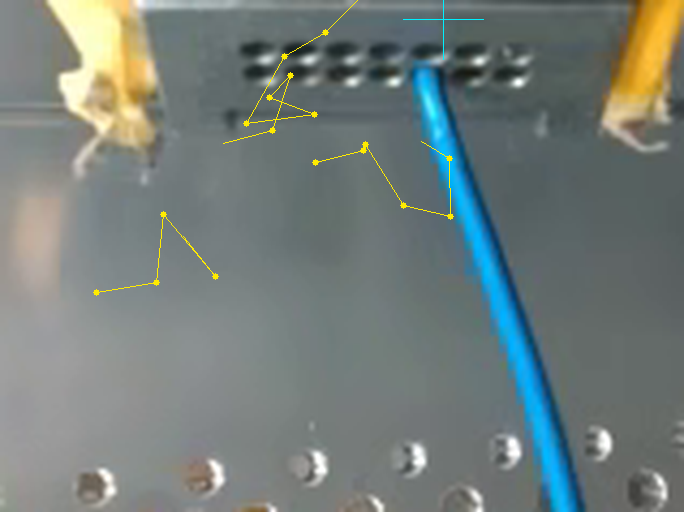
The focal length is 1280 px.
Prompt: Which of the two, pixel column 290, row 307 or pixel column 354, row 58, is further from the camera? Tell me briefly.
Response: Pixel column 290, row 307 sits farther back.

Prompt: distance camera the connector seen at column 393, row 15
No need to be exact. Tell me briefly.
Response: 4 inches from the camera.

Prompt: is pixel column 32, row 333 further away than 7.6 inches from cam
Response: Yep.

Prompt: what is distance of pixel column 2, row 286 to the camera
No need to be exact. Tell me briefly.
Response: 10 inches, roughly.

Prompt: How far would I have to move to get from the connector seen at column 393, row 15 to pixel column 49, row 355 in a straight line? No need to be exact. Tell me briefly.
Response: Approximately 6 inches.

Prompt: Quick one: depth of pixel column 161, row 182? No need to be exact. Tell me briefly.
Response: The camera is 10 inches from pixel column 161, row 182.

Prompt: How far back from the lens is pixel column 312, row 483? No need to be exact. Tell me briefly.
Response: 10 inches, roughly.

